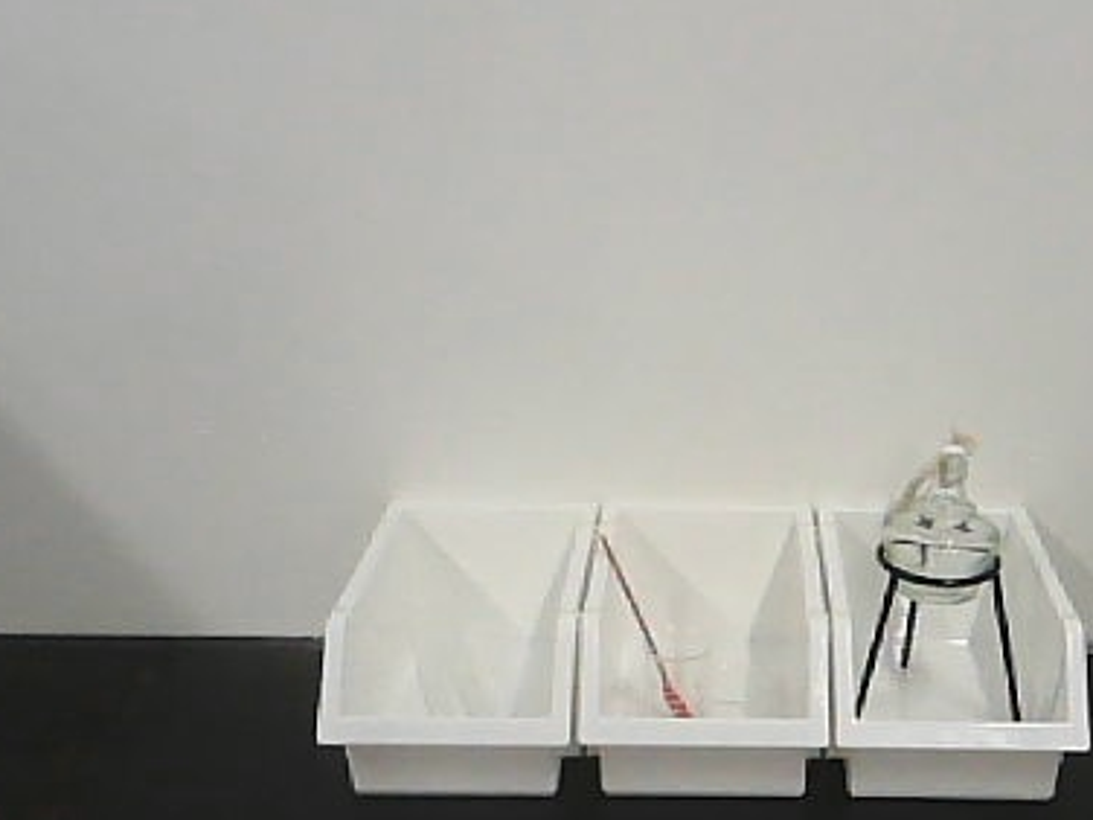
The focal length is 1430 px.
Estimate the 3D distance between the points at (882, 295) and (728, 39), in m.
0.198
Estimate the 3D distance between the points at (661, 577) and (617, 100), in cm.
34.0
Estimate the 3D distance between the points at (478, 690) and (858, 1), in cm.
53.1
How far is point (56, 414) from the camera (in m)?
1.042
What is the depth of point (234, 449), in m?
1.044
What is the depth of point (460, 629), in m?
1.082
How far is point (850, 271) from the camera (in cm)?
98.2
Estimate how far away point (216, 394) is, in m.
1.029
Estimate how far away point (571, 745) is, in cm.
87.7
